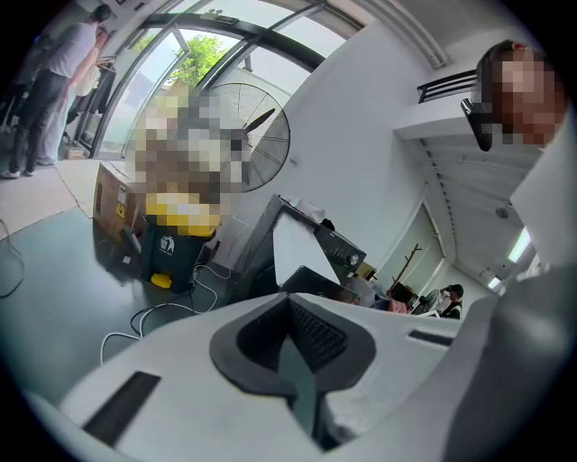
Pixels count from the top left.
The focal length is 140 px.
Of the spot at (410, 217) and the spot at (397, 309), the more remote from the camera is the spot at (410, 217).
The vector from the spot at (397, 309) to the spot at (344, 213) has a length of 1.54 meters.
Relative to the camera, the spot at (344, 213) is deeper than the spot at (294, 148) by 0.32 meters.
Between the spot at (214, 300) and the spot at (357, 250), the one lying at greater depth is the spot at (214, 300).
